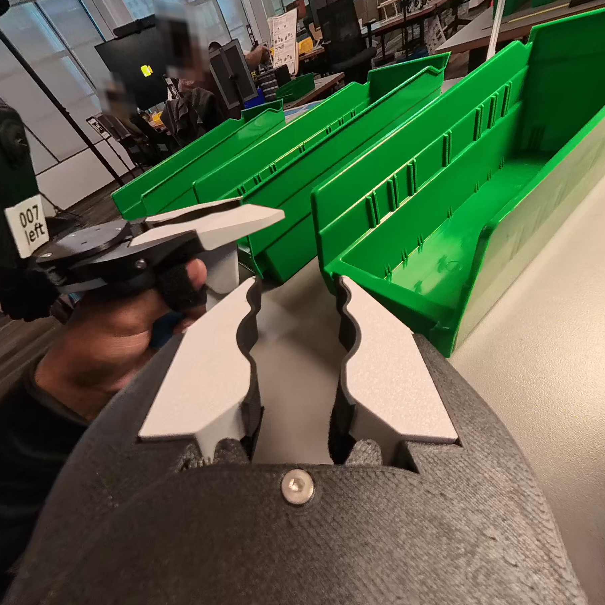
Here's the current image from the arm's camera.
[request] Can you tell how far the surface at <526, 248> is from the camera in inches?
[reply] 6.2 in
[request] Report the depth value at the surface at <134, 324>. Give it in inches.
[reply] 6.8 in
[request] Estimate depth: the surface at <430, 369>. Give it in inches.
[reply] 3.2 in
